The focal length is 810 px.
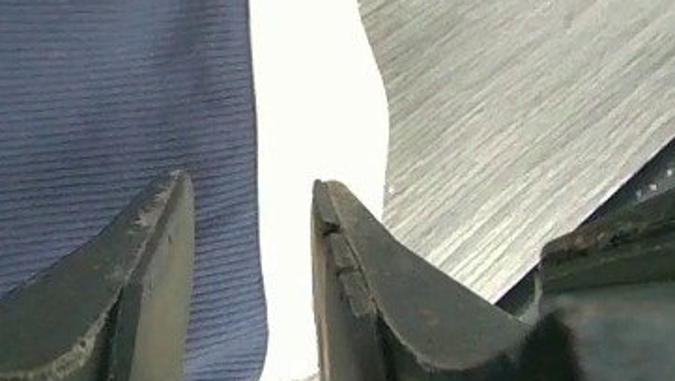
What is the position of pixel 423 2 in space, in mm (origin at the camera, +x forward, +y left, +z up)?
(252, -27, 59)

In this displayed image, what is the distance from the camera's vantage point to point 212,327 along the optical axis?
0.665ft

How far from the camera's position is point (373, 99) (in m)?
0.231

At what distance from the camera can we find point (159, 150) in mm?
191

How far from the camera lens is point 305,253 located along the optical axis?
0.219 m

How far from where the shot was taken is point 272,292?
213mm

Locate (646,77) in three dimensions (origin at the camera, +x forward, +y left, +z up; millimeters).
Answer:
(326, -120, 45)

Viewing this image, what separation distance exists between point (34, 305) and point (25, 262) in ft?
0.329

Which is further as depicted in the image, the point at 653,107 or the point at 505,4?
the point at 653,107

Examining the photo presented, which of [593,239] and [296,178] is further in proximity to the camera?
[296,178]

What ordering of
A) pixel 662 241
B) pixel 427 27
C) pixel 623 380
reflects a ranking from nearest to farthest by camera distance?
pixel 623 380, pixel 662 241, pixel 427 27

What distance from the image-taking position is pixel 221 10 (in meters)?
0.197

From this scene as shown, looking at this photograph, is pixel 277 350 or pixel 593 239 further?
pixel 277 350

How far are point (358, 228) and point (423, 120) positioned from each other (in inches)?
5.88

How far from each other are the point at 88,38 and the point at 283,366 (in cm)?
10.3

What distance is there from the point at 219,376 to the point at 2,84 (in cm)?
9.0

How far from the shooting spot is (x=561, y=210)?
30.2cm

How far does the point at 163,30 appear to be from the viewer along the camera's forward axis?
18.9 centimetres

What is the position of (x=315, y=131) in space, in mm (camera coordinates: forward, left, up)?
(218, 6, 16)

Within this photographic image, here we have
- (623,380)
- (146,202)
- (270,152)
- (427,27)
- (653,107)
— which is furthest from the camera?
(653,107)

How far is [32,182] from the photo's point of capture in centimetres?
17.5

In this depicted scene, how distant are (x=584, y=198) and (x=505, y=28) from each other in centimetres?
7.4

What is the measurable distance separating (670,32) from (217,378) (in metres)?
0.235
